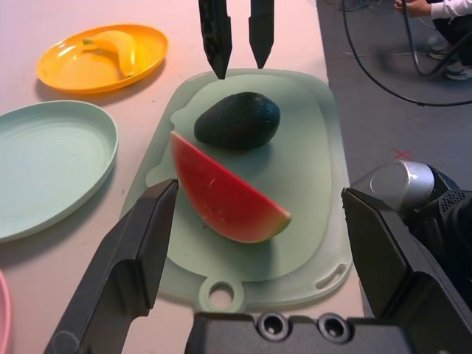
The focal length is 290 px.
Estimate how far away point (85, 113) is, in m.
0.36
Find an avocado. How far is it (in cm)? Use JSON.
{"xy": [243, 121], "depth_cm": 29.2}
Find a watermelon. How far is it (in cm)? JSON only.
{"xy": [238, 212], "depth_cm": 21.6}
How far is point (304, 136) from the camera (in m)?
0.33
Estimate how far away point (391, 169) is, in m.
0.49
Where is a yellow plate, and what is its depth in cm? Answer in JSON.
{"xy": [74, 68], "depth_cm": 45.5}
